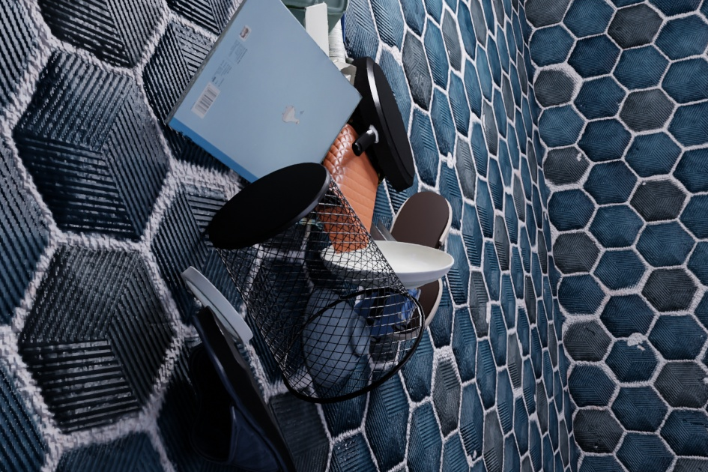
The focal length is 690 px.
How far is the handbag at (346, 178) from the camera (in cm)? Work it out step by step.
Edges: (353, 127), (336, 250)
Physical size across the line of sight: about 17.5 cm
Apparent size = sqrt((353 - 336)^2 + (250 - 127)^2) = 124 px
Distance = focal length * physical size / apparent size = 690 * 17.5 / 124 = 97.4 cm
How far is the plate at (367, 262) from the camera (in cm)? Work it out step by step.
Edges: (321, 253), (448, 272)
Physical size across the line of sight: about 17.7 cm
Apparent size = sqrt((448 - 321)^2 + (272 - 253)^2) = 128 px
Distance = focal length * physical size / apparent size = 690 * 17.7 / 128 = 95.4 cm
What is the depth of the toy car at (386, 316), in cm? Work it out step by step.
Edges: (355, 312), (418, 288)
Physical size across the line of sight: about 9.5 cm
Apparent size = sqrt((418 - 355)^2 + (312 - 288)^2) = 67 px
Distance = focal length * physical size / apparent size = 690 * 9.5 / 67 = 97.8 cm
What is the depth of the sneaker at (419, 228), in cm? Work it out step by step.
Edges: (372, 225), (429, 323)
Physical size across the line of sight: about 19.2 cm
Apparent size = sqrt((429 - 372)^2 + (323 - 225)^2) = 113 px
Distance = focal length * physical size / apparent size = 690 * 19.2 / 113 = 117.2 cm
